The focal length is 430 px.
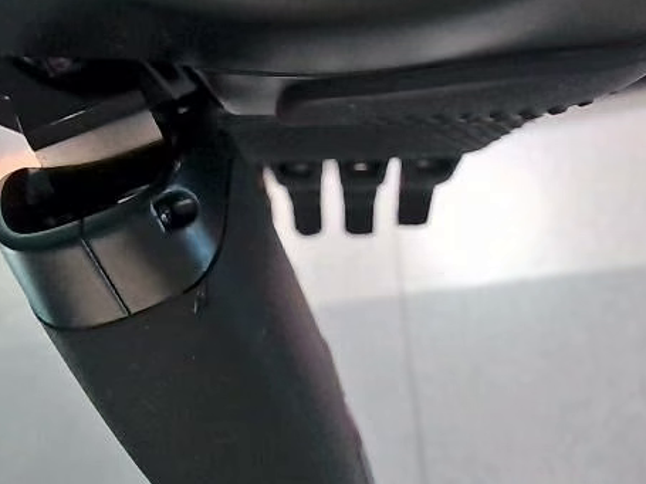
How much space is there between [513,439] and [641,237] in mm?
293

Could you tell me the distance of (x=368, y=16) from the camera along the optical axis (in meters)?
0.049

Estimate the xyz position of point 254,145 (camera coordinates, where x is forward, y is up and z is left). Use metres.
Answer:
(0.071, 0.015, 0.011)

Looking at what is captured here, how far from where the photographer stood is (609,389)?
0.498m

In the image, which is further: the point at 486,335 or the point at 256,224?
the point at 486,335

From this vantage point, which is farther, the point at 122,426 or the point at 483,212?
the point at 483,212

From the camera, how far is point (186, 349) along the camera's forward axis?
0.063m

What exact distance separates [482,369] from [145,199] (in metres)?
0.545

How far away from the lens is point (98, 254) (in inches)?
2.23

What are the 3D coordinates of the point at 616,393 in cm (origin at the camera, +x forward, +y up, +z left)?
(49.5, -17.6, -33.8)

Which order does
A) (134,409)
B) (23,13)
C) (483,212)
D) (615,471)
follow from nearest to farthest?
(23,13) < (134,409) < (615,471) < (483,212)

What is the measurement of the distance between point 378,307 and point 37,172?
0.544 meters

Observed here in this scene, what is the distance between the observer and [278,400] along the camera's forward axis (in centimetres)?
6.8

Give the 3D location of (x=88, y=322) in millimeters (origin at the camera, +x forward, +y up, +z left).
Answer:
(60, -12, 34)

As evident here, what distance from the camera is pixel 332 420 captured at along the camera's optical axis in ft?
0.245

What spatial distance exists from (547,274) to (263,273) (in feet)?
1.867

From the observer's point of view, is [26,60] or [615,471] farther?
[615,471]

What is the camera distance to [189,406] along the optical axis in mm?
66

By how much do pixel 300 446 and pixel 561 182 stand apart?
2.034 ft

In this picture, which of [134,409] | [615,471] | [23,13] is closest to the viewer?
[23,13]

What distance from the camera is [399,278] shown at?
591mm

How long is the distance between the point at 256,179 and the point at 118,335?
0.032 m

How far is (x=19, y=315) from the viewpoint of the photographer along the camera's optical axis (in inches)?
29.90
